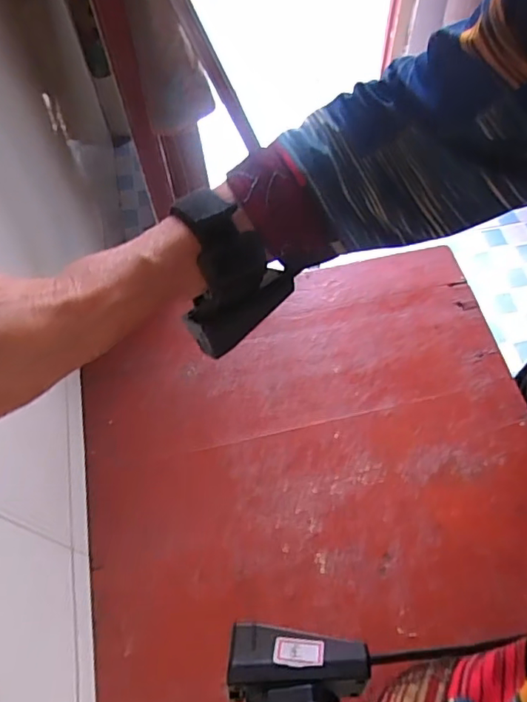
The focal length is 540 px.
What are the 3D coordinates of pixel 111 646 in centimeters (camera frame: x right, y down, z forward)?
(-16.7, 32.8, 66.2)

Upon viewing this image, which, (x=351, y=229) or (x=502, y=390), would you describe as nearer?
(x=351, y=229)

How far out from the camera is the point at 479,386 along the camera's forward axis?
78.1 cm

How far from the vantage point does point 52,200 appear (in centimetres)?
148.7

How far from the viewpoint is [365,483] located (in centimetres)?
72.6

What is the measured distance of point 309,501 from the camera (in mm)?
722

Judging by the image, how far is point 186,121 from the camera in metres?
0.83

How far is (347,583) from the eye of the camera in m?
0.68

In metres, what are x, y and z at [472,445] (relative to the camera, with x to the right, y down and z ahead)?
(0.293, 0.131, 0.744)

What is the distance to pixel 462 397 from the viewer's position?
2.546 feet

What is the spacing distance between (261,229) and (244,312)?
6.9 centimetres

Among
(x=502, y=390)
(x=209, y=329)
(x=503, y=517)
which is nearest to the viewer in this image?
(x=209, y=329)

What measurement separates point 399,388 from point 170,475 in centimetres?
34.0

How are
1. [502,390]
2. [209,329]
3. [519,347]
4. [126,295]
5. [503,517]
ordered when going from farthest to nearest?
[519,347] → [502,390] → [503,517] → [209,329] → [126,295]

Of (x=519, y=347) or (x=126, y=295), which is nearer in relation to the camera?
(x=126, y=295)

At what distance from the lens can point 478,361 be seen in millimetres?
797

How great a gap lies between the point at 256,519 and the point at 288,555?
60 mm

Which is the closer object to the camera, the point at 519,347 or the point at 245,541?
the point at 245,541

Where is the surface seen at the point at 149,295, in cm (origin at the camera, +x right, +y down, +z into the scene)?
(-5.7, -2.9, 28.3)

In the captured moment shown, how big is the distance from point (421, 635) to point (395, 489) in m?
0.17

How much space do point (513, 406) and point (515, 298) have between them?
0.75 meters

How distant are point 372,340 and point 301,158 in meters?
0.56

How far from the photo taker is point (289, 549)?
69.4 cm
